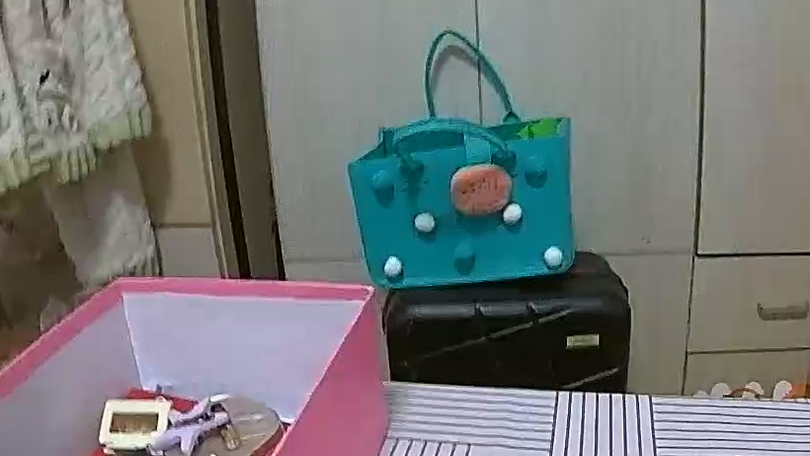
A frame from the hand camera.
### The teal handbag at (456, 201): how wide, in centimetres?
30.4 cm, roughly.

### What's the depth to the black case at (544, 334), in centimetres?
It's about 105.7 cm away.

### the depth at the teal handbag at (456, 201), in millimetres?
Approximately 1001 mm.

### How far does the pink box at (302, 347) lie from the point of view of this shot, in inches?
The camera is 19.8 in from the pink box at (302, 347).

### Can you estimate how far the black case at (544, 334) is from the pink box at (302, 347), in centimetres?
Just about 59.7 cm.

